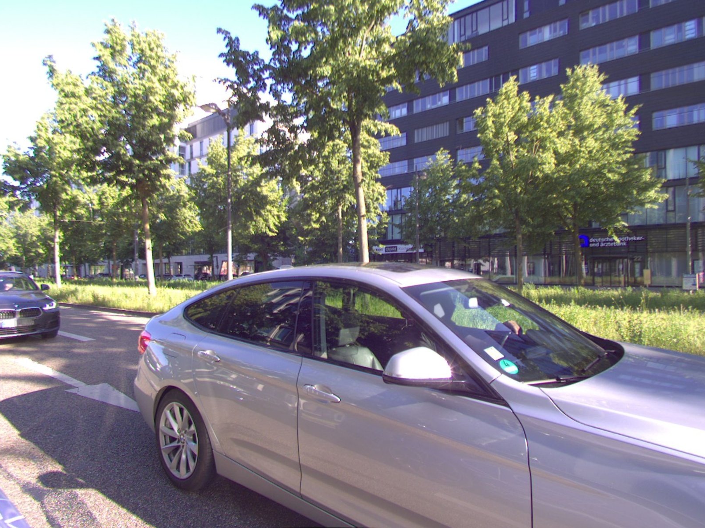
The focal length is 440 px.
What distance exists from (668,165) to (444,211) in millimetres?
19718

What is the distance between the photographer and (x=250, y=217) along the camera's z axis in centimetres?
3049

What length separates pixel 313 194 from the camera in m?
25.2

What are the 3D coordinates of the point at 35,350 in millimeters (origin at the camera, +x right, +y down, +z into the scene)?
(-6150, 1626, 8172)

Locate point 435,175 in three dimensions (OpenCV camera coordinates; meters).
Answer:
(6.30, -6.55, 33.88)

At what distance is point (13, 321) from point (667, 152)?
144 ft

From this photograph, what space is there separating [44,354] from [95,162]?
10354mm

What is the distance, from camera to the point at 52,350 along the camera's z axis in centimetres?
813

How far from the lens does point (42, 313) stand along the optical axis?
9188 mm

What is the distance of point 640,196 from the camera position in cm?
2869

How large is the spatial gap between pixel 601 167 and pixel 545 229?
4355 mm

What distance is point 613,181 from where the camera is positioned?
25609 mm

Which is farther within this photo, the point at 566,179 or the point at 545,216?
the point at 545,216

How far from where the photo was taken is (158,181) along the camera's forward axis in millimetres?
15222

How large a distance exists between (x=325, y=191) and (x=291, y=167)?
12.1 metres

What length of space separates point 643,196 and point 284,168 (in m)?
26.2

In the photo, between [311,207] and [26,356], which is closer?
[26,356]

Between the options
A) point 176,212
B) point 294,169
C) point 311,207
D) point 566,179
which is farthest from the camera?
point 176,212

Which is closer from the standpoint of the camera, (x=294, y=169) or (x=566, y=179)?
(x=294, y=169)

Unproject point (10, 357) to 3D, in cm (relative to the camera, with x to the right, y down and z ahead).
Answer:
(-604, 161, 743)

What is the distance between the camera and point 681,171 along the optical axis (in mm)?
36343

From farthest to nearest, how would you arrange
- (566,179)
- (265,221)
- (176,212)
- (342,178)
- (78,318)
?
(176,212)
(265,221)
(342,178)
(566,179)
(78,318)

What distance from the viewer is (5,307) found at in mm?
8627
